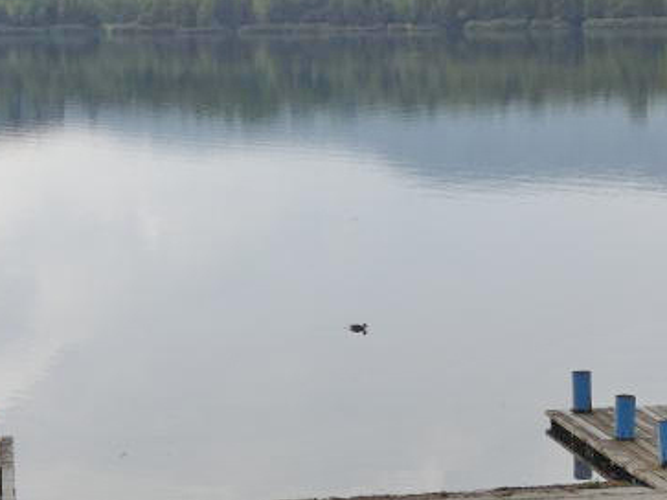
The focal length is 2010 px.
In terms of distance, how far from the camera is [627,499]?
24068 mm

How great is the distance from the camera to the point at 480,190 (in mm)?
76175

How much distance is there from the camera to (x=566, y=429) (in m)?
33.0

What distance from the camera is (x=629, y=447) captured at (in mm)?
29101

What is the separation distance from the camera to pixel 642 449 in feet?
94.7

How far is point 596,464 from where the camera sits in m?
30.6

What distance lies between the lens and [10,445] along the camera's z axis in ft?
96.7
